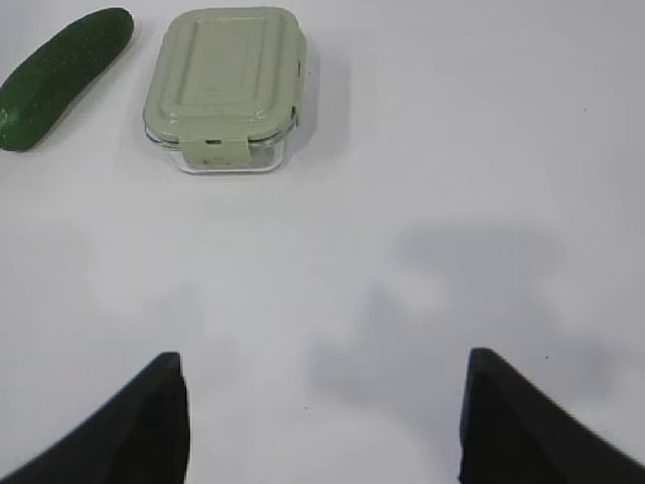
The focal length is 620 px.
Query: From the wrist camera view, is the lunch box located at (x=224, y=86) on the gripper's left side? (yes/no)
If it isn't there, say 'N/A'.
Result: Yes
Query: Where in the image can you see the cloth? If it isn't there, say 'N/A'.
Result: N/A
